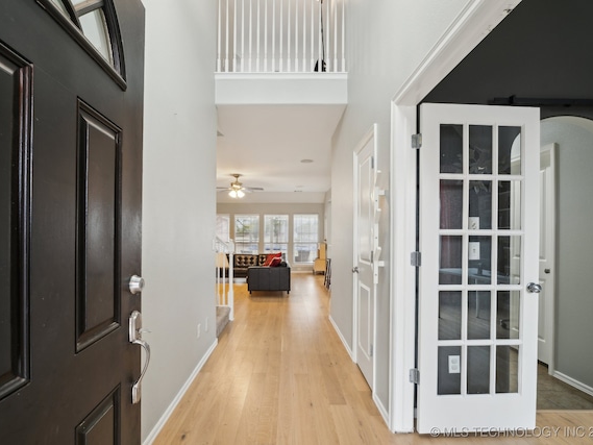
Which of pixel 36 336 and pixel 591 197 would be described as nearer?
pixel 36 336

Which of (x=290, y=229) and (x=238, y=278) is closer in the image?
(x=238, y=278)

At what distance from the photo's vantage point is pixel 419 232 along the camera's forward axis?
2000mm

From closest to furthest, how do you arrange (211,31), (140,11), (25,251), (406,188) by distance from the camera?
(25,251), (140,11), (406,188), (211,31)

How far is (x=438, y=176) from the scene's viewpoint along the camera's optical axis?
78.1 inches

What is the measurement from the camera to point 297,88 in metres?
3.52

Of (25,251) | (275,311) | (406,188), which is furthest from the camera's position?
(275,311)

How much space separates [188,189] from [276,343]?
213 centimetres

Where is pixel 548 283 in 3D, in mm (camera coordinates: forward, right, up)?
(2995, 2388, -583)

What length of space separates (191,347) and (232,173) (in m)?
5.06

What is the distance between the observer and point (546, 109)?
94.2 inches

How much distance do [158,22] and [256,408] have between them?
274 cm

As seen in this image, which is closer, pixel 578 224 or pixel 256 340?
pixel 578 224

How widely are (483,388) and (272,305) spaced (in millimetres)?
3951

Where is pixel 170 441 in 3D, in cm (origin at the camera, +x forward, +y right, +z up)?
(185, -78, -134)

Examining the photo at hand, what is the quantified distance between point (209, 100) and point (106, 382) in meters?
3.05

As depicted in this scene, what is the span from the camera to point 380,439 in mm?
1925

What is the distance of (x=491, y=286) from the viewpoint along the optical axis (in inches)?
79.6

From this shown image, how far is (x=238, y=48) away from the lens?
226 inches

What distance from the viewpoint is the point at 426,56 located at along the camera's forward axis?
1535mm

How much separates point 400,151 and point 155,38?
171cm

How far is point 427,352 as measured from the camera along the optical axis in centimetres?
196

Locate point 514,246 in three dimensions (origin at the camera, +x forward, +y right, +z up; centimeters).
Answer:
(205, 142, -16)
